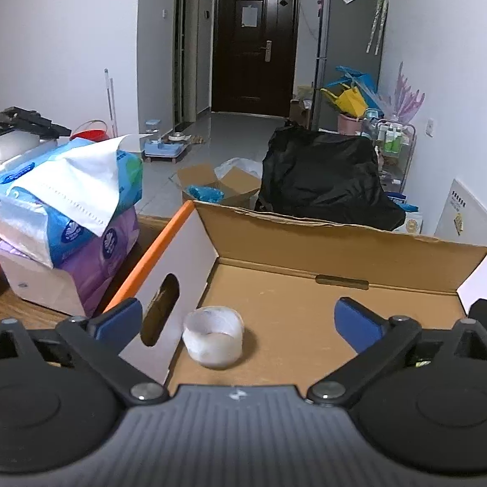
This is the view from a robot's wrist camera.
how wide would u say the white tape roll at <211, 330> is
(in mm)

Approx. 43 mm.

